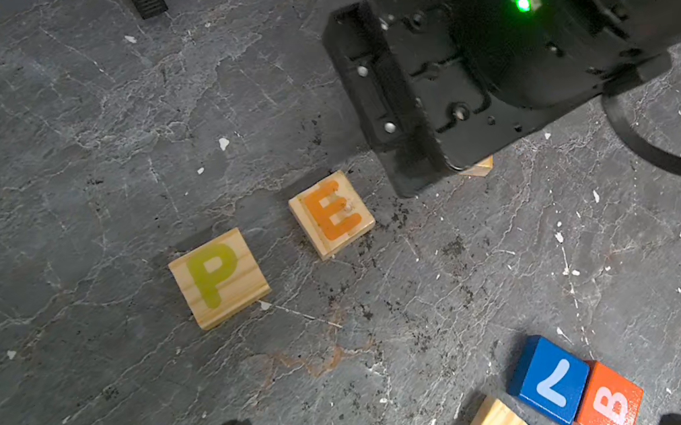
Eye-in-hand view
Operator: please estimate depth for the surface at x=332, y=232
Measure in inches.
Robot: 8.6 in
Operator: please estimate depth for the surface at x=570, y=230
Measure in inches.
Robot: 9.3 in
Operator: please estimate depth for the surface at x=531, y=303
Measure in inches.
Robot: 8.8 in
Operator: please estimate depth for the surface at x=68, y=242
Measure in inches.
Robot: 9.0 in
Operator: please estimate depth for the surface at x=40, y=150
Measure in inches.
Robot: 9.5 in
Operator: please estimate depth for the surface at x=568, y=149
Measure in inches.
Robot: 9.8 in
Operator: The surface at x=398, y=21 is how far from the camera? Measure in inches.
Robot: 5.7 in
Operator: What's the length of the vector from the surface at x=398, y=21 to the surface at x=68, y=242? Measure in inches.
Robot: 6.7 in
